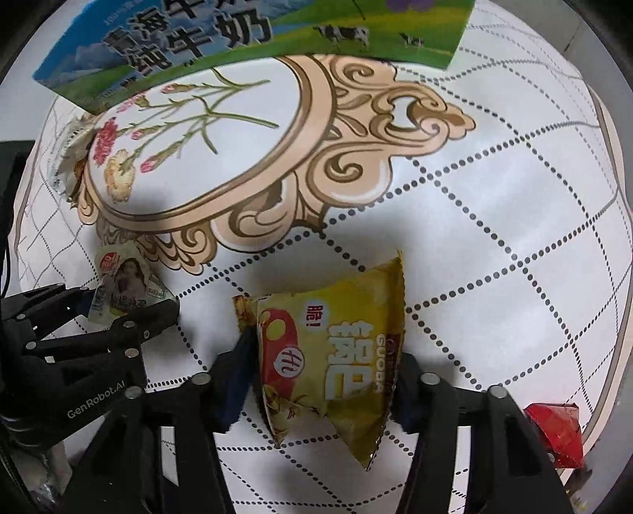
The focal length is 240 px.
pixel of the yellow chip bag = (336, 348)
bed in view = No.
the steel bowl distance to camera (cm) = Not in the image.
the table at (494, 206) or point (185, 101) in front = table at (494, 206)
